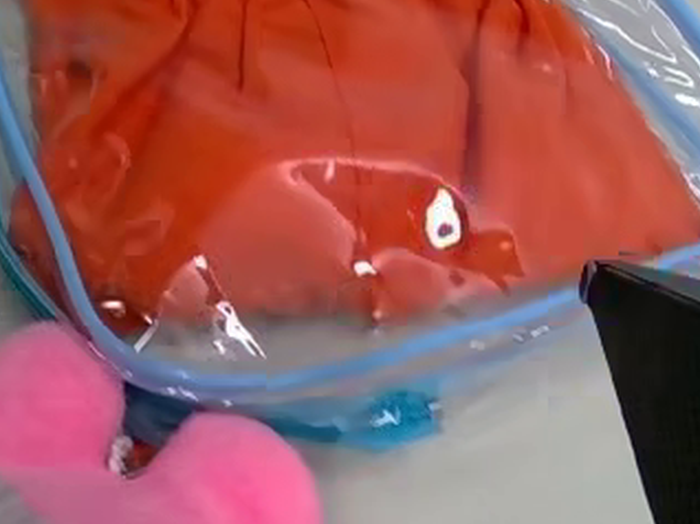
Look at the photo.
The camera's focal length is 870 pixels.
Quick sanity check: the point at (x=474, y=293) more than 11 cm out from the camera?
yes

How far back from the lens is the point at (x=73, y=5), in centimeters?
Around 24.0 cm.

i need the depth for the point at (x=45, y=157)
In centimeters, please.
The camera is 20.8 cm from the point at (x=45, y=157).

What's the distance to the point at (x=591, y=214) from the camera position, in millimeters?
I'd say 231 mm.

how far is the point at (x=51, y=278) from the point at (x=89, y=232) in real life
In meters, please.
It comes to 0.014 m.

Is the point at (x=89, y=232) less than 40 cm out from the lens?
yes

